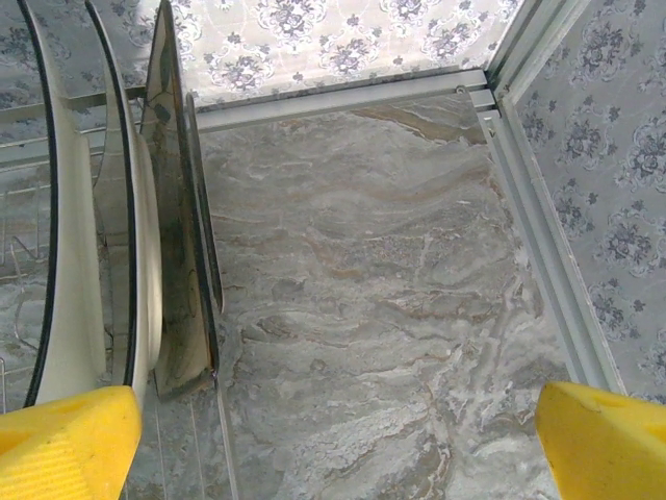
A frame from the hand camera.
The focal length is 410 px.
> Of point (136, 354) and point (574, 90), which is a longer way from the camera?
Point (574, 90)
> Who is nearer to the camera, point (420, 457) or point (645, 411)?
Point (645, 411)
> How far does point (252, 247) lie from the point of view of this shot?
16.0 in
